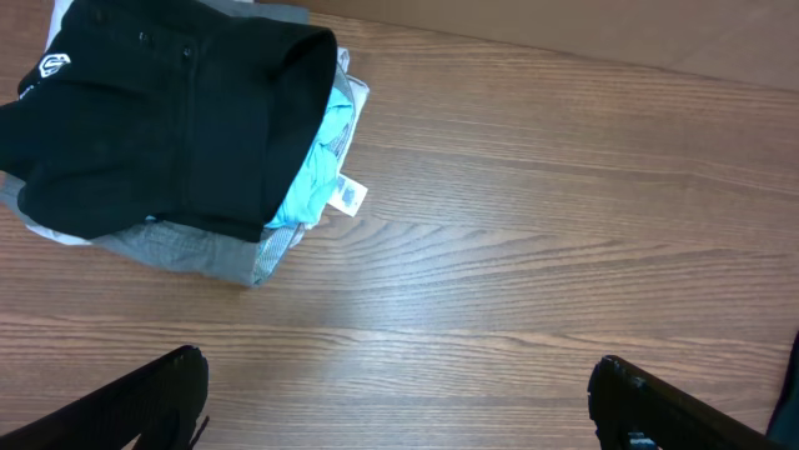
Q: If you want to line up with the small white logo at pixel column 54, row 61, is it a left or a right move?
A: left
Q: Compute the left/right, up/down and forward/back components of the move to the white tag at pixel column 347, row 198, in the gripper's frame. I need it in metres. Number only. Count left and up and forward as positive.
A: [0.061, -0.103, 0.358]
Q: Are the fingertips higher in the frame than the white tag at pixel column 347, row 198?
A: no
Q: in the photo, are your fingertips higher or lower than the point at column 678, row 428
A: higher
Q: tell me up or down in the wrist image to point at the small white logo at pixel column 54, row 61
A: up
